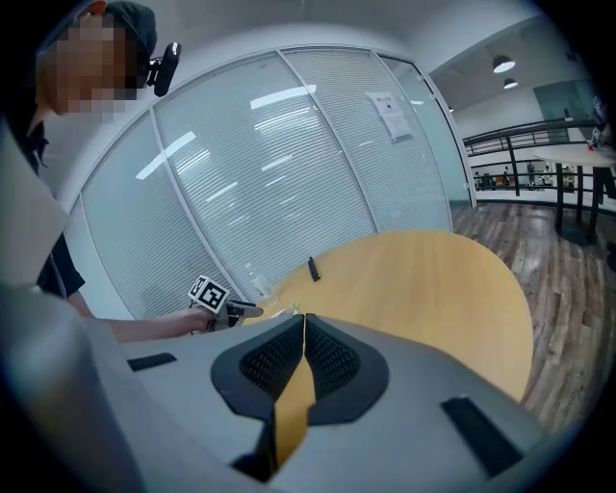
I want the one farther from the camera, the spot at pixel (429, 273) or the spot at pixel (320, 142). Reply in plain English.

Measured from the camera, the farther of the spot at pixel (429, 273) and the spot at pixel (320, 142) is the spot at pixel (320, 142).

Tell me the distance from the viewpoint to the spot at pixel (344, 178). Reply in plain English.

From where the picture was taken, the spot at pixel (344, 178) is about 957 mm away.

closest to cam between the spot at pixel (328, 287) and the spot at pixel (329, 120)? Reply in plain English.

Comparing how far the spot at pixel (328, 287) and the spot at pixel (329, 120) are from the camera, the nearer is the spot at pixel (328, 287).

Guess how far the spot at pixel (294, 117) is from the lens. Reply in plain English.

From where the picture was taken, the spot at pixel (294, 117) is about 813 mm away.

